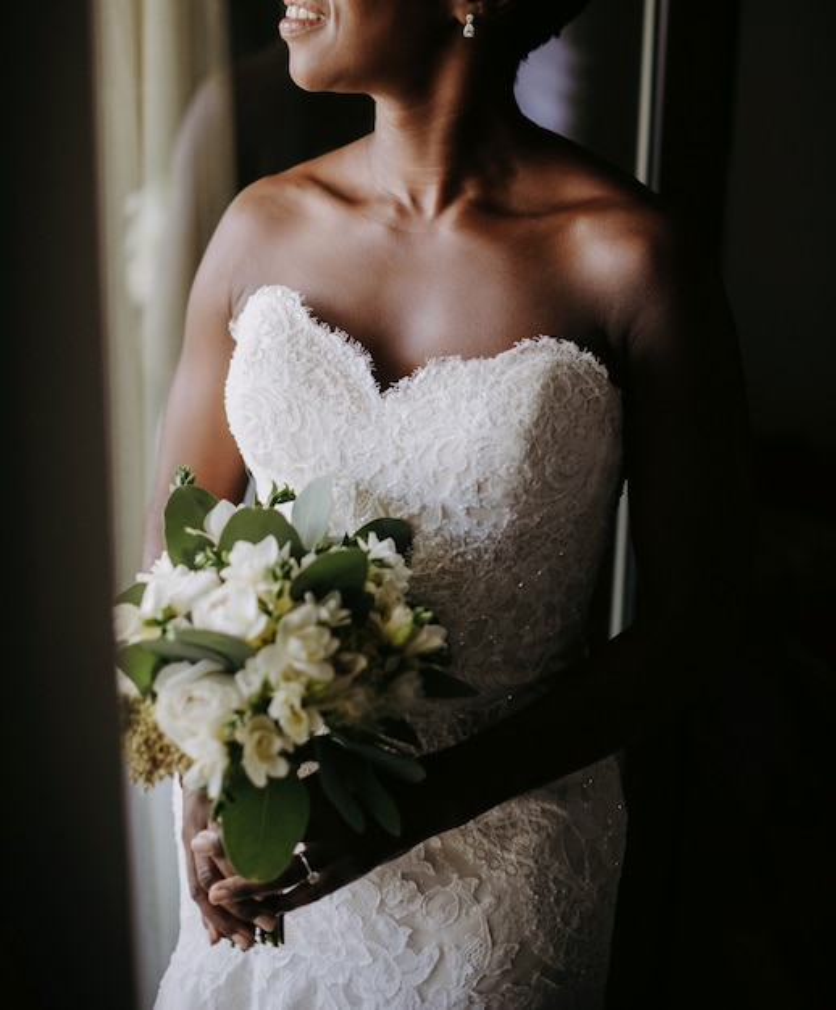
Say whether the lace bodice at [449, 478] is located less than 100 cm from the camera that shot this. No.
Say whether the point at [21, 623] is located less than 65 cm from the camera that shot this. No.
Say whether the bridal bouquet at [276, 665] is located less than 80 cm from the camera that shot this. No.
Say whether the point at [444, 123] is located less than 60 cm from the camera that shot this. No.
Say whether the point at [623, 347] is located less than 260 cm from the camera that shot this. Yes.
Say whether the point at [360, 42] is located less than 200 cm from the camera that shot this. Yes.
